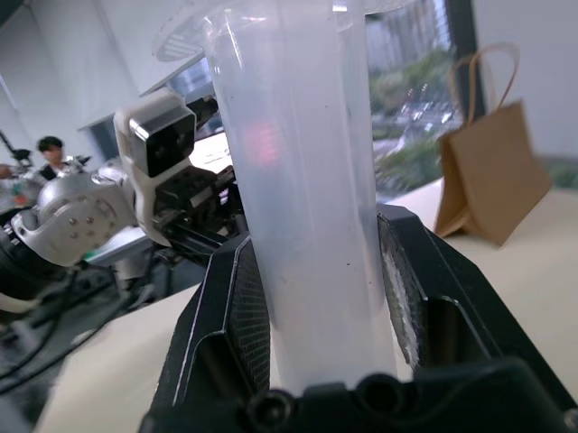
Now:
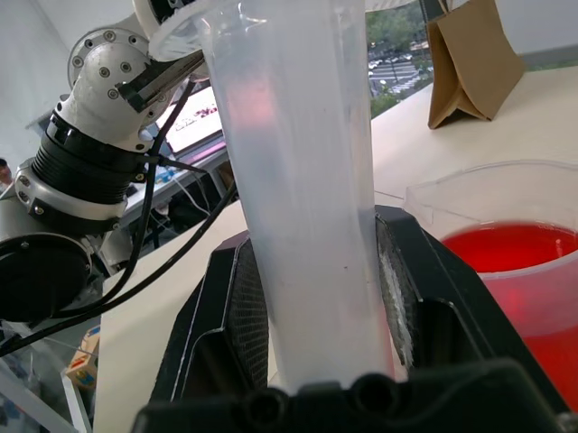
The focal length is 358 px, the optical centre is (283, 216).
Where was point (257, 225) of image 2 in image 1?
moved
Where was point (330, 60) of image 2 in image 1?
moved
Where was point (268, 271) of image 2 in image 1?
moved
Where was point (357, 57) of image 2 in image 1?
moved
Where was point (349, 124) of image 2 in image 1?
moved
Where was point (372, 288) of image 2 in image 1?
moved
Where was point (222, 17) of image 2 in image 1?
moved
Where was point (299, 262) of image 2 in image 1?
moved
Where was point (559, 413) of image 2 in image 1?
on the gripper
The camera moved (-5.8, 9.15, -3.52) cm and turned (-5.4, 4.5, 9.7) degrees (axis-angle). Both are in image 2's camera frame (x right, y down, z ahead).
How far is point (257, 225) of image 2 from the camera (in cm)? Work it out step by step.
In image 1: it moved, so can't triangulate
Depth ≈ 8.2 cm
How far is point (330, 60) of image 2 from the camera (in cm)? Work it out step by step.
In image 1: it moved, so can't triangulate
Depth ≈ 7.1 cm
